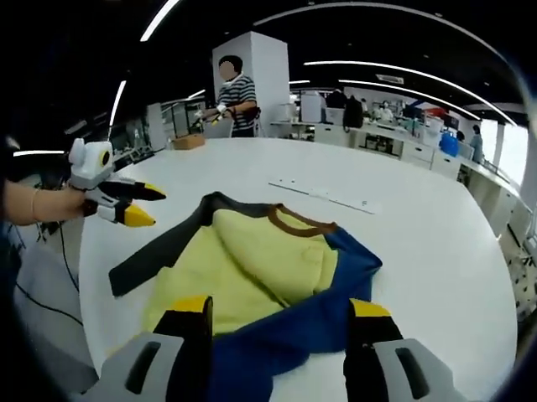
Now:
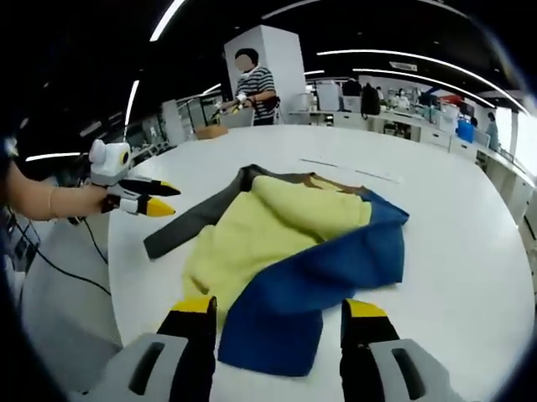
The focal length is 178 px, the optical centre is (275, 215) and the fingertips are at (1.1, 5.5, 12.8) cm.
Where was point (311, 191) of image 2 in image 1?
[272, 236]
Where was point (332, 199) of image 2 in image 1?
[293, 250]
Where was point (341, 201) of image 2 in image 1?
[302, 254]
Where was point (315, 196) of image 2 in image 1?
[275, 243]
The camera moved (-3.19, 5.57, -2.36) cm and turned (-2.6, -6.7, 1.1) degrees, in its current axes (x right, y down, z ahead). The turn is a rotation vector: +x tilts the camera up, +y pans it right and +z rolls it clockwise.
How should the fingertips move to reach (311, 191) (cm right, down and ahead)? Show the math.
Match in image 1: (272, 236)
Lens distortion: small
Without the rotation = (272, 236) rotated by (2.6, 6.7, -1.1) degrees = (293, 228)
Disparity in y = 228 - 191 = 37 px
Pixels from centre = 228 - 215 = 13 px
Depth = (focal length * move down - pixels from centre * move ahead) / disparity = (178 * 5.57 - 13 * (-2.36)) / 37 = (991.46 - (-30.68)) / 37 = 1022.14 / 37 = 27.6 cm
Right of the camera ≈ 5.7 cm
Down from the camera ≈ -3.9 cm
Offset = (right, down, depth) - fingertips = (5.7, -3.9, 27.6) - (1.1, 5.5, 12.8) = (4.6, -9.4, 14.8) cm
If I closed now, would that point be between the fingertips? no
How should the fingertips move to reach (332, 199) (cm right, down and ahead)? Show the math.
Match in image 1: (293, 250)
Lens distortion: small
Without the rotation = (293, 250) rotated by (2.6, 6.7, -1.1) degrees = (315, 242)
Disparity in y = 242 - 199 = 43 px
Pixels from centre = 242 - 215 = 27 px
Depth = (focal length * move down - pixels from centre * move ahead) / disparity = (178 * 5.57 - 27 * (-2.36)) / 43 = (991.46 - (-63.72)) / 43 = 1055.18 / 43 = 24.5 cm
Right of the camera ≈ 8.1 cm
Down from the camera ≈ -2.3 cm
Offset = (right, down, depth) - fingertips = (8.1, -2.3, 24.5) - (1.1, 5.5, 12.8) = (7.0, -7.8, 11.7) cm
If I closed now, would that point be between the fingertips? no
